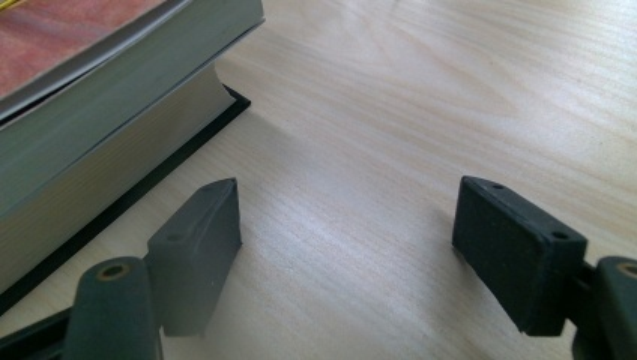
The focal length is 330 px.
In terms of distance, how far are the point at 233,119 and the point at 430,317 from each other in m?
0.099

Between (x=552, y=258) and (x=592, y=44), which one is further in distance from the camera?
(x=592, y=44)

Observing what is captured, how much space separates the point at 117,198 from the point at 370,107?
0.099 metres

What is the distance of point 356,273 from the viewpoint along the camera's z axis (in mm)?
100

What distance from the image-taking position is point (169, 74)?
84mm

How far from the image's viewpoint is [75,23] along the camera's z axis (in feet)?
0.235

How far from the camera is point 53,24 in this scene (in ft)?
0.236

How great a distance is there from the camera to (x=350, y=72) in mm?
143

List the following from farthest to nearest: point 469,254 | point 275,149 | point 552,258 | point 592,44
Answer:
point 592,44 > point 275,149 > point 469,254 > point 552,258

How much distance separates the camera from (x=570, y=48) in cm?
14.9

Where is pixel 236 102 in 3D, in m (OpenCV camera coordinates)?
(-0.033, -0.031, 0.133)

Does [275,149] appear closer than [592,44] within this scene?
Yes

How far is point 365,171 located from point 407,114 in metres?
0.033

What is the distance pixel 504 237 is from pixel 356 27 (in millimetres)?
125

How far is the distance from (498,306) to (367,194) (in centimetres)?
5.1

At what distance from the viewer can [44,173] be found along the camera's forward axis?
7.2cm

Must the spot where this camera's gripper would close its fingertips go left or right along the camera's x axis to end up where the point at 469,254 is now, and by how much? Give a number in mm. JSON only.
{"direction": "right", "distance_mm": 32}

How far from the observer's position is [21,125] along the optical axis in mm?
63

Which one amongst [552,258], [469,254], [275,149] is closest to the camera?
[552,258]

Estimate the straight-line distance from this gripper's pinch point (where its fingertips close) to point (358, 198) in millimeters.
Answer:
5

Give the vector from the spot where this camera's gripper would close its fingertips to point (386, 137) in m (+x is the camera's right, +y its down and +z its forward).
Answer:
(0.018, -0.023, 0.013)

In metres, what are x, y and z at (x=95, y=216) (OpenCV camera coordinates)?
(-0.074, 0.012, 0.108)

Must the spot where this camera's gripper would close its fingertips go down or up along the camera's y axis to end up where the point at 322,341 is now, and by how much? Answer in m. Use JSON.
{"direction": "down", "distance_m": 0.039}

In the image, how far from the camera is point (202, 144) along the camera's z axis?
0.124 m

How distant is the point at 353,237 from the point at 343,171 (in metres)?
0.025

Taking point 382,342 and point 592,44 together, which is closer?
point 382,342

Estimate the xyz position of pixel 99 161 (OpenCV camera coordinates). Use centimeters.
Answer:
(-6.6, -0.6, 9.8)
